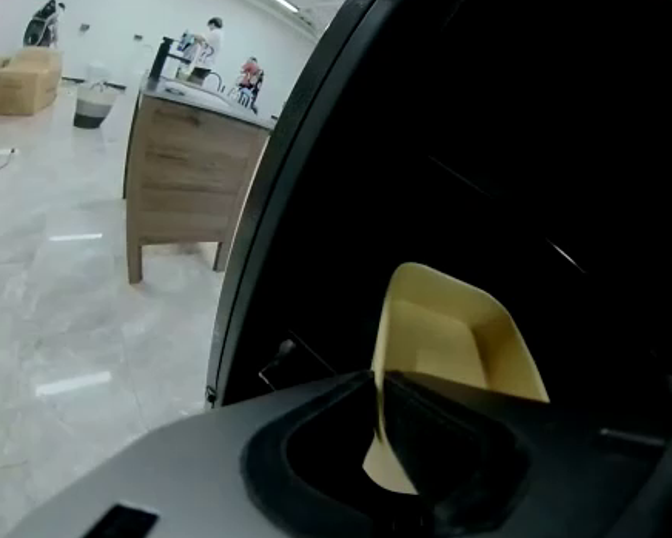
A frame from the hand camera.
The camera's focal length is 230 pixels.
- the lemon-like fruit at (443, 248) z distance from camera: Not in the image
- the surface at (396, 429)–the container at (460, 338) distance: 11 cm
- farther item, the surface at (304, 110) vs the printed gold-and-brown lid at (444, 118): Printed gold-and-brown lid not visible
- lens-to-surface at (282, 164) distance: 12 cm
